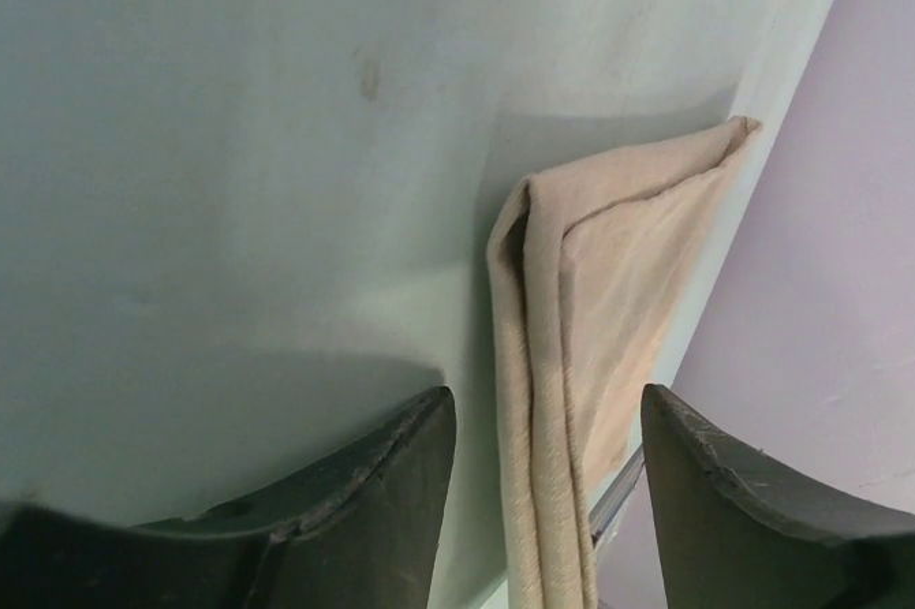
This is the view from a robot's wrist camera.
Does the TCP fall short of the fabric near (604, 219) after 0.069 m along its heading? no
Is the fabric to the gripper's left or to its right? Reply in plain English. That's right.
